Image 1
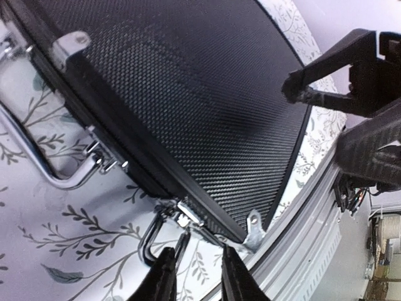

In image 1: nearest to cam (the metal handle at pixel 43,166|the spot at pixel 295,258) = The metal handle at pixel 43,166
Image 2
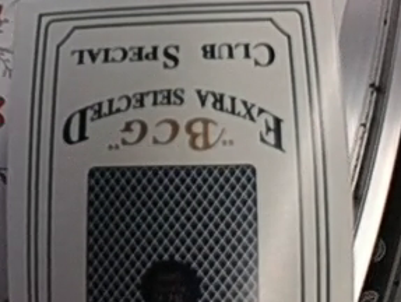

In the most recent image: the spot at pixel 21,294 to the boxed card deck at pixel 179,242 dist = 3.0 centimeters
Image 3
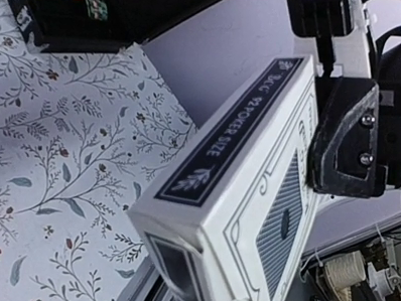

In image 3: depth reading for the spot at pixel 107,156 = 43.3 centimeters
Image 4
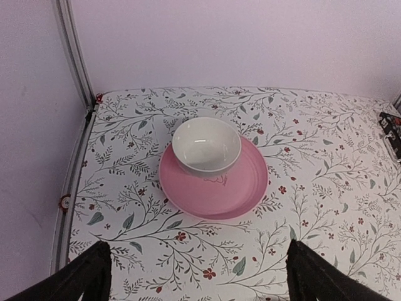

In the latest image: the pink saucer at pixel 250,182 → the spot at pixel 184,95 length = 28.1 centimeters
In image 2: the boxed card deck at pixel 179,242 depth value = 7.7 centimeters
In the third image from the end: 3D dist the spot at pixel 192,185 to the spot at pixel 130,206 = 1.1 centimeters
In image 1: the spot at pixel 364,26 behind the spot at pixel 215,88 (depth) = 25.8 centimeters
